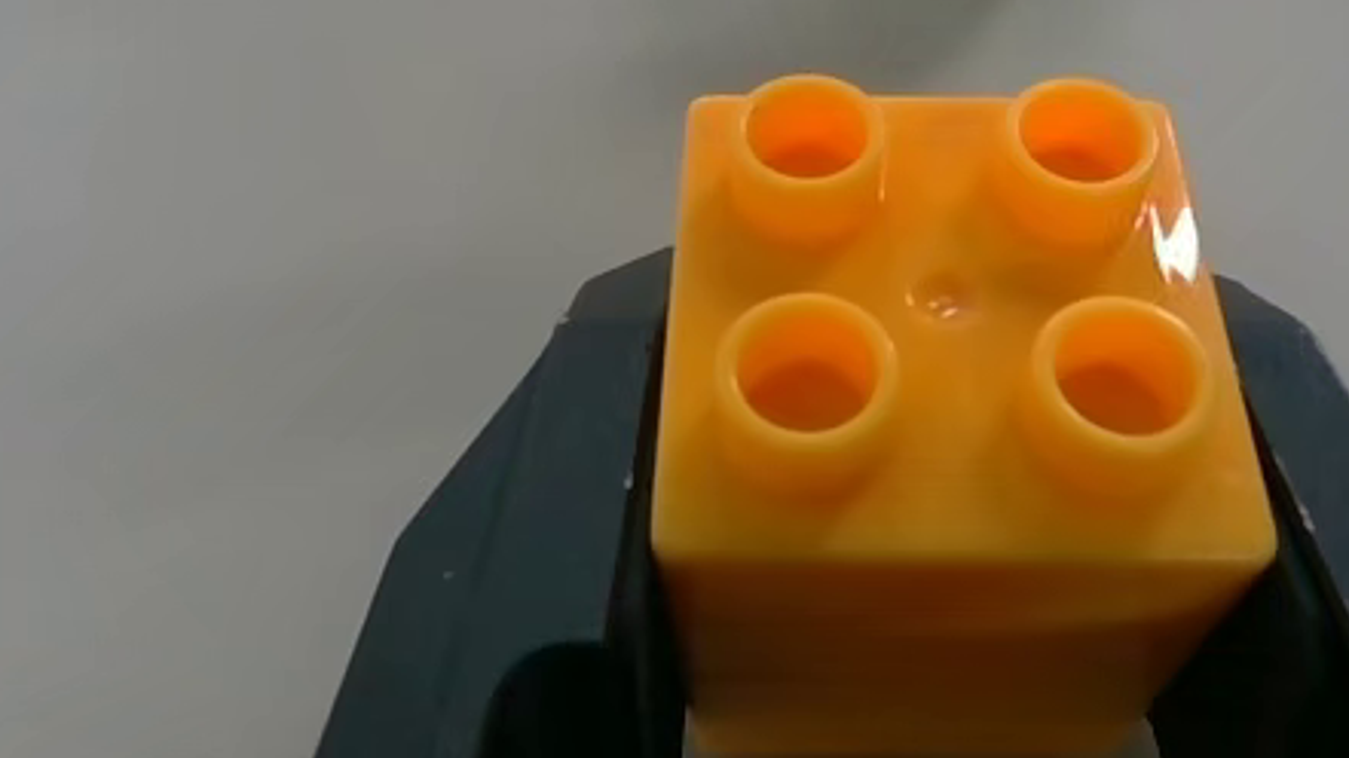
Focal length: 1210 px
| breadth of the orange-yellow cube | 32mm |
